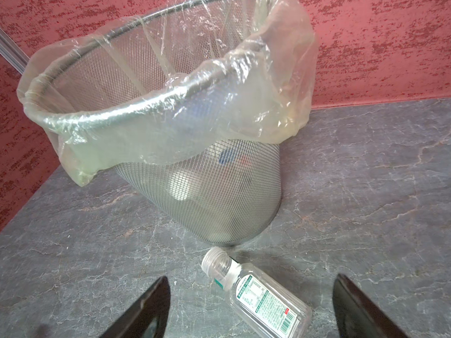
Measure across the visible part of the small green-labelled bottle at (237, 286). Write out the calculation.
Real size ≈ 16.0 cm
Opposite edges: (202, 260), (302, 336)
Apparent size = sqrt((302 - 202)^2 + (336 - 260)^2) = 126 px
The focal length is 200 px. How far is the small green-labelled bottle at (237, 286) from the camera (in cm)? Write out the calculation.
Distance from the camera = focal length * real size / apparent size = 200 * 16.0 / 126 = 25.4 cm
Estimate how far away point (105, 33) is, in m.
0.28
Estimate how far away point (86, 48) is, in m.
0.26
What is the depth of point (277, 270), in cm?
31.7
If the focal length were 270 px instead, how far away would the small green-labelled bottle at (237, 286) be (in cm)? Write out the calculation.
Distance from the camera = focal length * real size / apparent size = 270 * 16.0 / 126 = 34.3 cm
